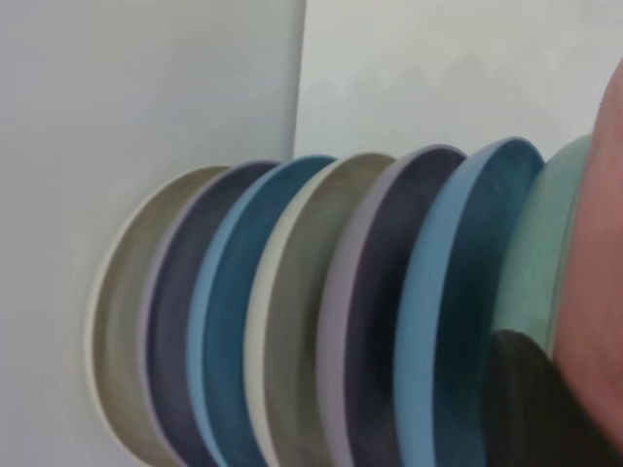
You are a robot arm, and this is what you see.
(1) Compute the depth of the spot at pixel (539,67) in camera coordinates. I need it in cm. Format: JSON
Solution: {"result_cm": 41.4}
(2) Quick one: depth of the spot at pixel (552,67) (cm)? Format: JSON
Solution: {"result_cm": 40.9}
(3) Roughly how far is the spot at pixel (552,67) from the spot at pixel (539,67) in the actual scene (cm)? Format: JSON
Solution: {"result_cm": 0.8}
